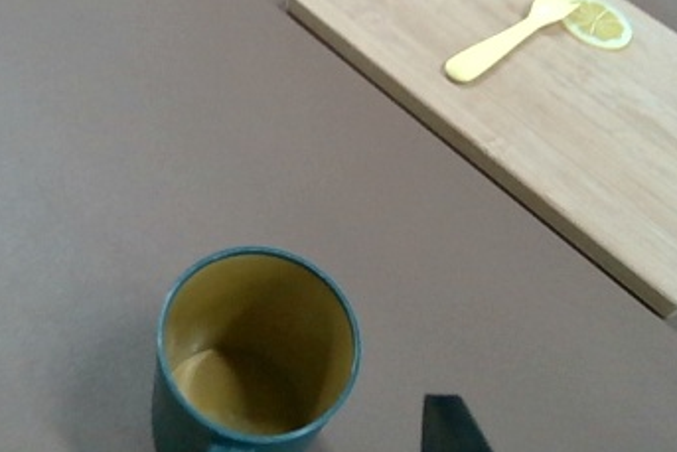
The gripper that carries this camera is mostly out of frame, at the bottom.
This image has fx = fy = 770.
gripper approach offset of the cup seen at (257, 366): 8.8 in
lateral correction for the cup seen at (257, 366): right
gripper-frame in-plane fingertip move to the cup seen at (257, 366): 0.6 in to the right, then 2.8 in down
